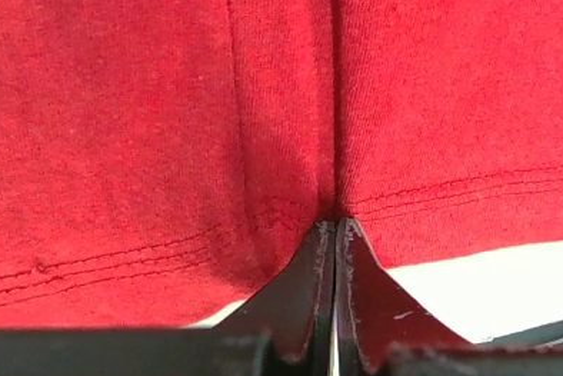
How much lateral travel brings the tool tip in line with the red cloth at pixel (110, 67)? 43 mm left
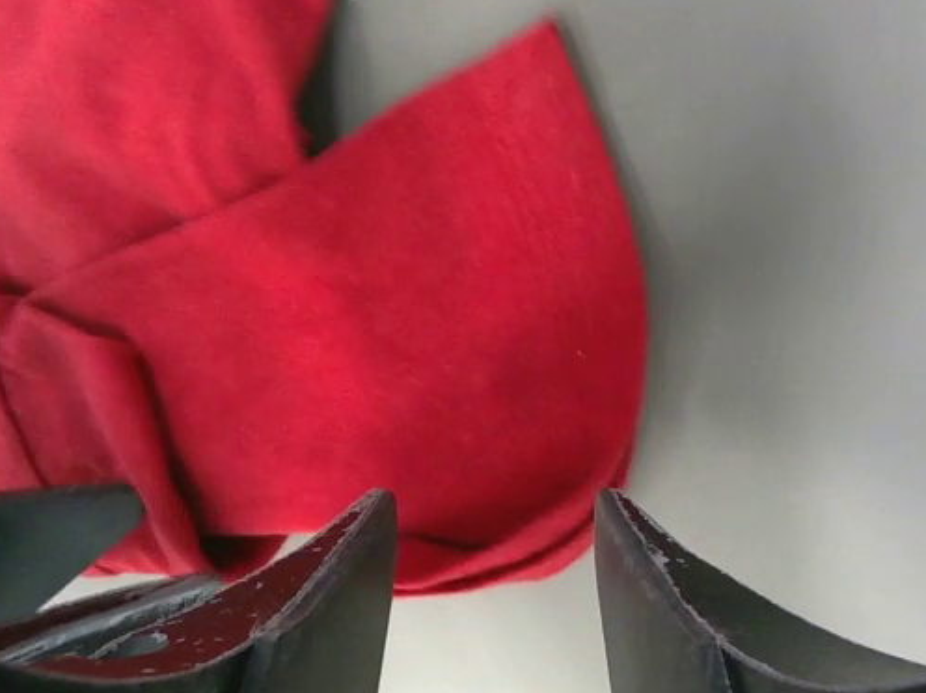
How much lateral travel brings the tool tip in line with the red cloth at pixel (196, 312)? 79 mm left
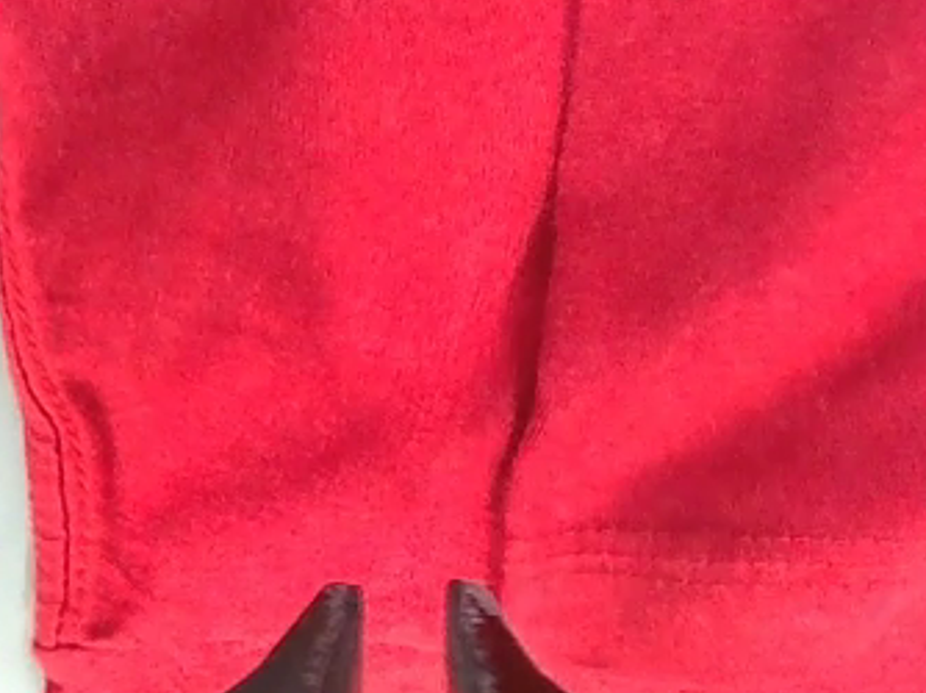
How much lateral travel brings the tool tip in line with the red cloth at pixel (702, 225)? 40 mm right
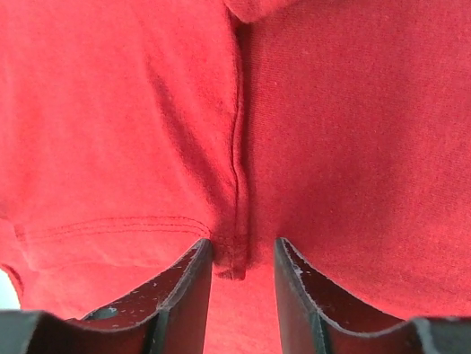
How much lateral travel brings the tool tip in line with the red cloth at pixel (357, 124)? 39 mm right
